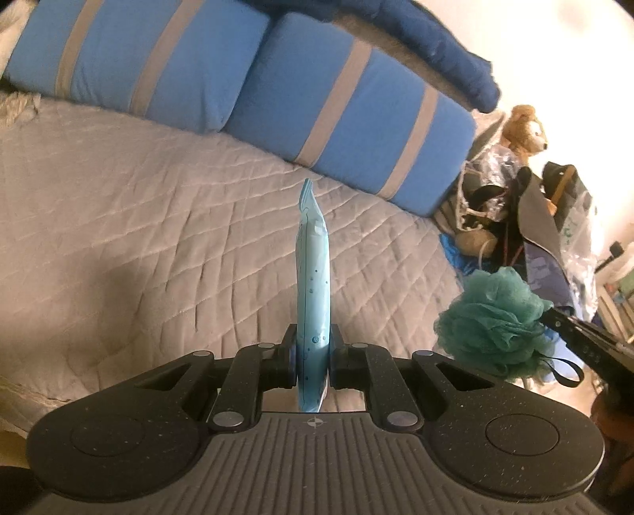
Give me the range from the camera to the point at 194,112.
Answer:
Approximately 48.6 cm.
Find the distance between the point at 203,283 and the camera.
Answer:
Approximately 30.9 cm.
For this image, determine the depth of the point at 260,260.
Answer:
Approximately 38.0 cm.
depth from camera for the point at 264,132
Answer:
Approximately 56.1 cm.
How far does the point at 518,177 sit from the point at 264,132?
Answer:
Approximately 71.5 cm.
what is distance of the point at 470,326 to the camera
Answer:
Approximately 23.2 cm.
